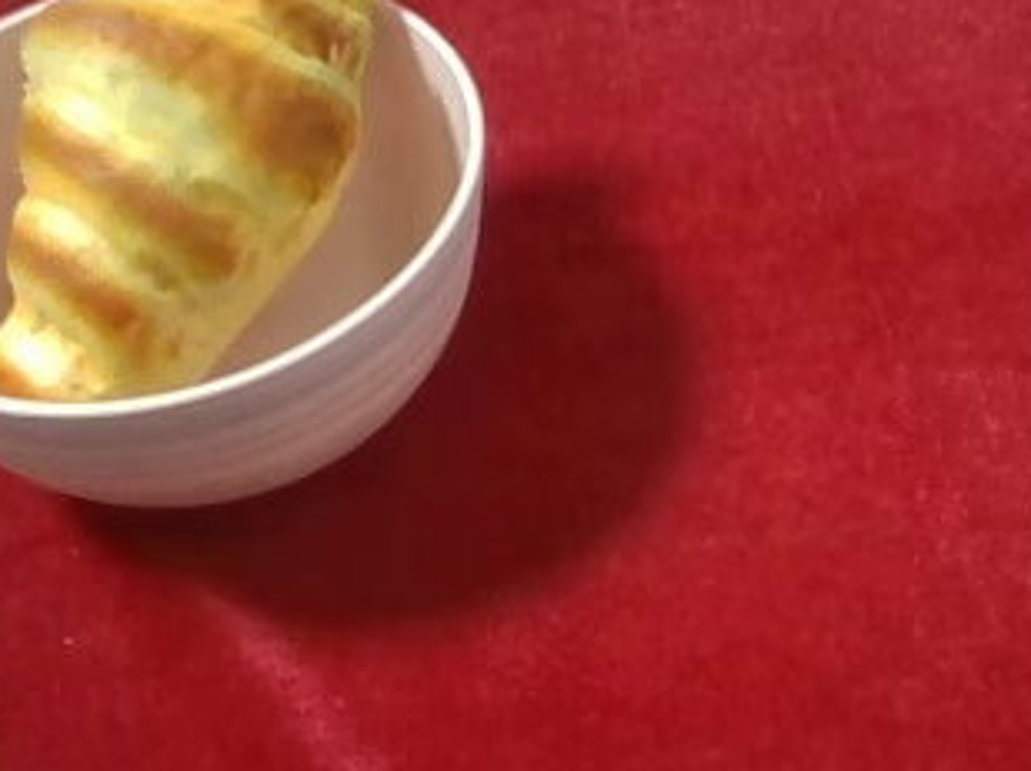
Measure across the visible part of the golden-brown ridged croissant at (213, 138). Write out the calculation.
True size: about 7.3 cm
Edges: (21, 120), (356, 153)
Size in pixels = sqrt((356 - 21)^2 + (153 - 120)^2) = 337 px
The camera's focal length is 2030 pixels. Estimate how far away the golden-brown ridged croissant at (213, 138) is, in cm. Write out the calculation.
Distance = focal length * true size / size in pixels = 2030 * 7.3 / 337 = 44.0 cm
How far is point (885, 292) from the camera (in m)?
0.526
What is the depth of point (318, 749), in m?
0.444
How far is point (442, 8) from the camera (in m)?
0.612
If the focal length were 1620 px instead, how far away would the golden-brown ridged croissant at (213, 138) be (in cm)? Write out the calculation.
Distance = focal length * true size / size in pixels = 1620 * 7.3 / 337 = 35.1 cm
